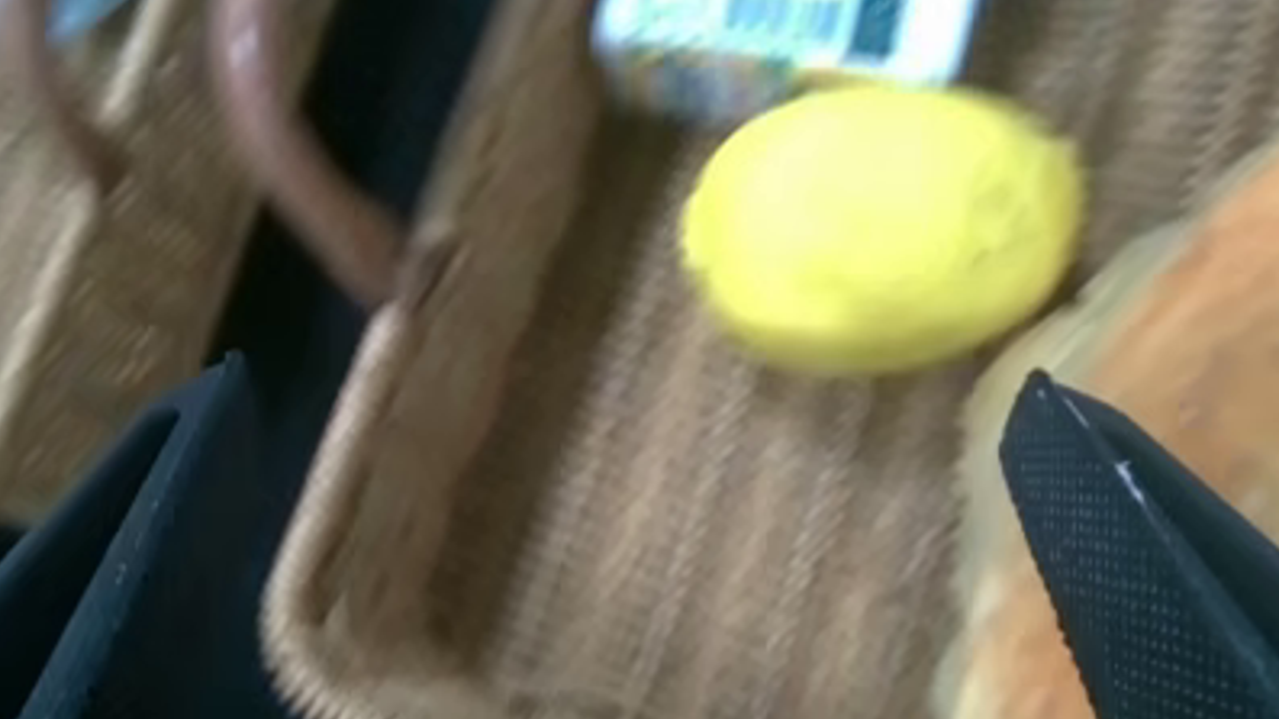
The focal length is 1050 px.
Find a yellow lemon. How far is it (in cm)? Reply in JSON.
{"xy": [887, 201], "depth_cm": 19.9}
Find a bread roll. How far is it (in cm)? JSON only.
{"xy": [1258, 330], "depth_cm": 17.9}
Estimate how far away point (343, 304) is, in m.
0.30
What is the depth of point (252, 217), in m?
0.30
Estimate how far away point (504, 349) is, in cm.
26.5
